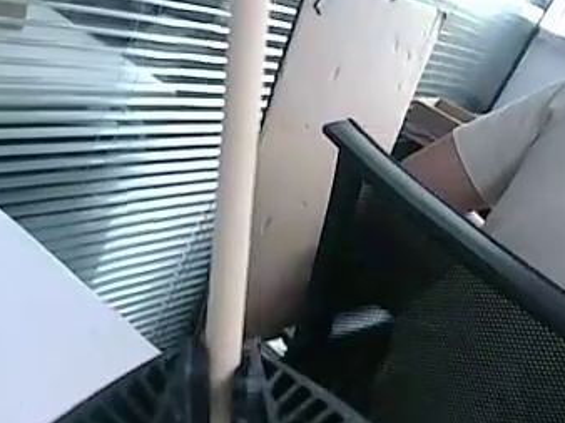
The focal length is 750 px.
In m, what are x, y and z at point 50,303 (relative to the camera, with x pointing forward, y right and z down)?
(0.528, -0.165, 0.065)

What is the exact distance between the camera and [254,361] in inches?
5.03

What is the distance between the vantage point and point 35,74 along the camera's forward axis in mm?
854

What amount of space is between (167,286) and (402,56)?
540mm

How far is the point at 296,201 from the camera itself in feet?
3.897

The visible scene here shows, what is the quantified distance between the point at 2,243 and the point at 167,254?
24.46 inches

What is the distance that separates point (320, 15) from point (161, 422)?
39.28 inches

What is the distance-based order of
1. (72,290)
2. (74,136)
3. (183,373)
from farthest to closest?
(74,136)
(72,290)
(183,373)

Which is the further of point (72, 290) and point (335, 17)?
point (335, 17)

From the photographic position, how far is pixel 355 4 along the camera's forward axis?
3.636 feet

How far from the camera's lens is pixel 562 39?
2.115 m

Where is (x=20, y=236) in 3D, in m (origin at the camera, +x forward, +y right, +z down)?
(0.581, -0.204, 0.020)

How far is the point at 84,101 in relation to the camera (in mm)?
927

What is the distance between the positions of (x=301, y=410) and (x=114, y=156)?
3.054 feet

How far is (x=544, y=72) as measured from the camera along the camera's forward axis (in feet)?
6.947

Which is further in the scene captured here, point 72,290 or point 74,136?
point 74,136

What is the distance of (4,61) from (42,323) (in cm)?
41.5

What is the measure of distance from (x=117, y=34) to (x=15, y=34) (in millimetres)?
141

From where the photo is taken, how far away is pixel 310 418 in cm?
10.9

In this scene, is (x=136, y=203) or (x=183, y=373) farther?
(x=136, y=203)

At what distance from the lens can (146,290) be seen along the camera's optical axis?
1185 mm

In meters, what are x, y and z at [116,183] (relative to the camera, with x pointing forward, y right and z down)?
(1.032, -0.229, -0.039)

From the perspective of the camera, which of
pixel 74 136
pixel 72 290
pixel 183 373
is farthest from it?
pixel 74 136
